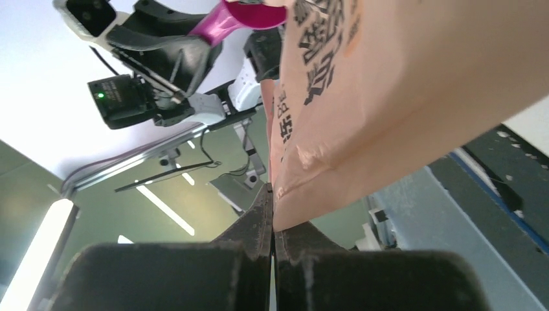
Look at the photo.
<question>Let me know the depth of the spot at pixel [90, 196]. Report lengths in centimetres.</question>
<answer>Its depth is about 101.4 centimetres.</answer>
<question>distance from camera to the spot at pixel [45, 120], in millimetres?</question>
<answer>Approximately 795 millimetres.</answer>
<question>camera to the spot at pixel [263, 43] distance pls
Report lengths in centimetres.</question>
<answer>Its depth is about 42.5 centimetres.</answer>
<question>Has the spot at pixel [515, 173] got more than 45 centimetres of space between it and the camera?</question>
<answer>No.</answer>
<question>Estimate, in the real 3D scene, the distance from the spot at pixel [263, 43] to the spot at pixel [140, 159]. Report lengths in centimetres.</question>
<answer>approx 68.2 centimetres</answer>
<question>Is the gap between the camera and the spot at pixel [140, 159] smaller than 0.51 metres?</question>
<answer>No.</answer>
